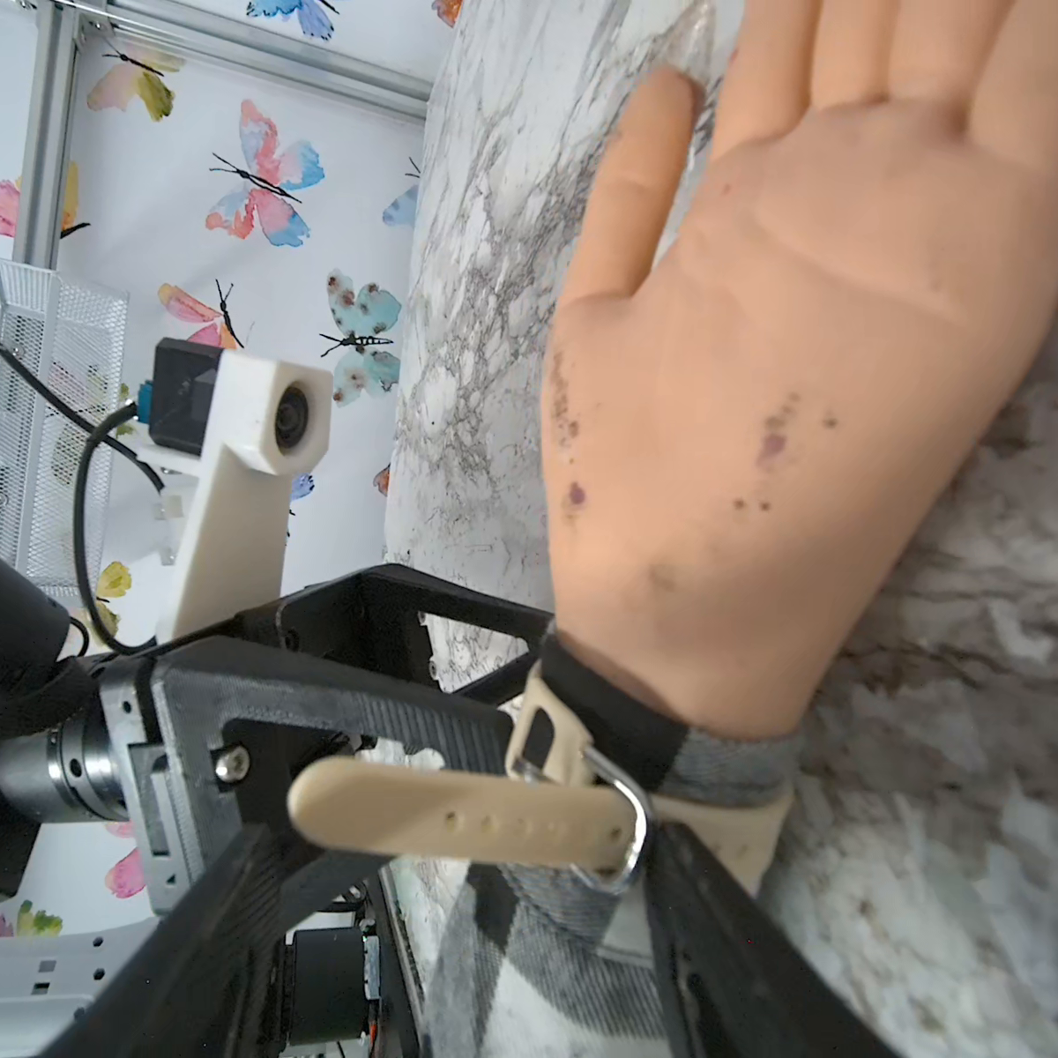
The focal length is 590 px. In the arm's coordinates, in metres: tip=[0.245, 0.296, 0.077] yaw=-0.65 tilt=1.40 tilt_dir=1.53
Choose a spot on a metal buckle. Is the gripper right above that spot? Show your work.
Metal buckle: pixel (643, 814)
Where the gripper would land: (810, 865)
Error right in the image ~ 0.017 m, after correcting for the viewing angle (in raw pixels, the point is left of the landing spot)
Error up in the image ~ 0.006 m
Image right, in the arm's axes = (cos(yaw), sin(yaw)) = (cos(-0.65), sin(-0.65)) = (0.796, -0.605)
Image up, in the arm's axes = (-sin(yaw), cos(yaw)) = (0.605, 0.796)
Move = error right * image right + error up * image up = 0.017 * (0.796, -0.605) + 0.006 * (0.605, 0.796) = (0.017, -0.006) m
New position = tip + move = (0.245, 0.296) + (0.017, -0.006) = (0.262, 0.290) m
Distance to move = sqrt(0.017**2 + (-0.006)**2) = 0.018 m
Lined up (within 0.02 m)? 0.018 < 0.02, so yes
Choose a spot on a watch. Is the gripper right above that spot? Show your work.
Watch: pixel (463, 814)
Where the gripper would land: (810, 865)
Error right in the image ~ 0.017 m, after correcting for the viewing angle (in raw pixels, the point is left of the landing spot)
Error up in the image ~ 0.006 m
Image right, in the arm's axes = (cos(yaw), sin(yaw)) = (cos(-0.65), sin(-0.65)) = (0.796, -0.605)
Image up, in the arm's axes = (-sin(yaw), cos(yaw)) = (0.605, 0.796)
Move = error right * image right + error up * image up = 0.017 * (0.796, -0.605) + 0.006 * (0.605, 0.796) = (0.017, -0.006) m
New position = tip + move = (0.245, 0.296) + (0.017, -0.006) = (0.262, 0.290) m
Distance to move = sqrt(0.017**2 + (-0.006)**2) = 0.018 m
Lined up (within 0.02 m)? 0.018 < 0.02, so yes
